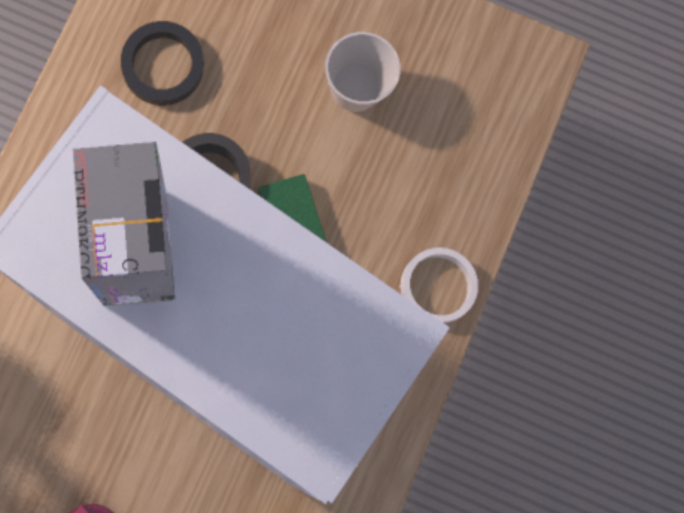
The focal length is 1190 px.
### need distance the box located at (x=122, y=224) to the cup located at (x=361, y=70)
(A) 0.36 metres
(B) 0.76 metres
(C) 0.52 metres
B

### Report the depth value at the cup located at (x=361, y=70).
(A) 2.65 metres
(B) 1.53 metres
B

### Could you check which is nearer to the camera, the box located at (x=122, y=224) or the spot at pixel (x=607, y=90)?
(A) the spot at pixel (x=607, y=90)
(B) the box located at (x=122, y=224)
B

### Please estimate how far the spot at pixel (x=547, y=123) lies from the spot at pixel (x=647, y=240).
(A) 3.69 metres
(B) 7.41 metres
(C) 0.92 metres
(D) 1.84 metres
C

